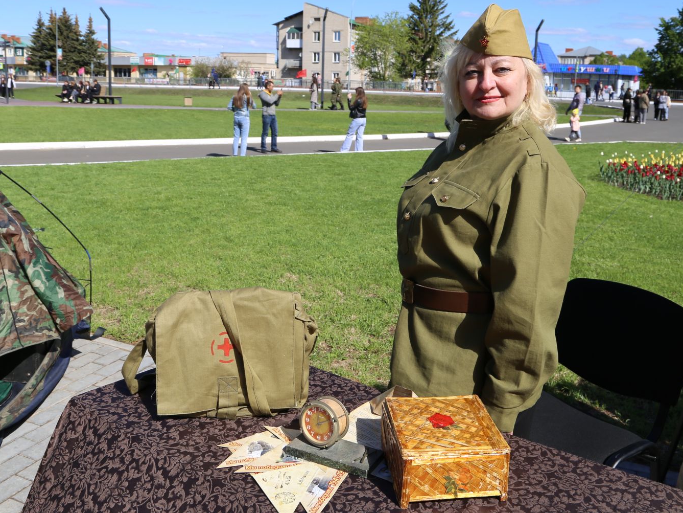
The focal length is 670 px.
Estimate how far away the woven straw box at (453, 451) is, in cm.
160.6
